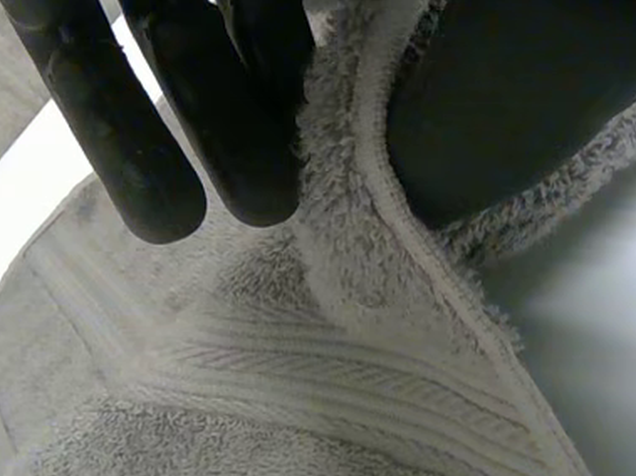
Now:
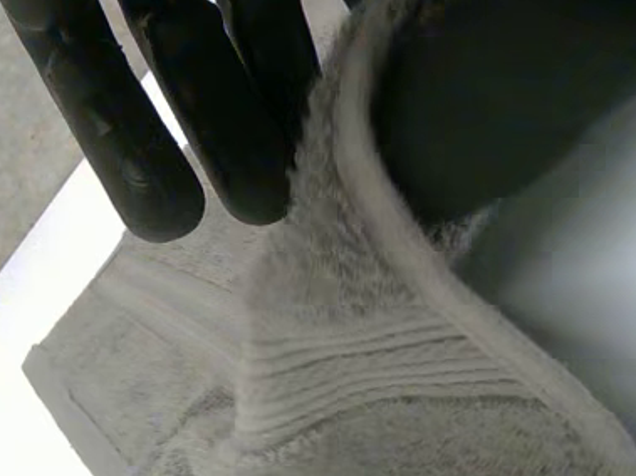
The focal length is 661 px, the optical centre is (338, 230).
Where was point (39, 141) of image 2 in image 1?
out of view
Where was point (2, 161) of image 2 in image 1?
out of view
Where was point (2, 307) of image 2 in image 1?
out of view
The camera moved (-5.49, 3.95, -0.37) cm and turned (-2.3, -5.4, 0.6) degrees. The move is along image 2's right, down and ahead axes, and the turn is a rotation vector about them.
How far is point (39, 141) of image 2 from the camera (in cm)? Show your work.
Same point in image 1: out of view, so can't triangulate
Estimated depth ≈ 64.4 cm
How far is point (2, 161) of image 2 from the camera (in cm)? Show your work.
Same point in image 1: out of view, so can't triangulate
Estimated depth ≈ 62.8 cm
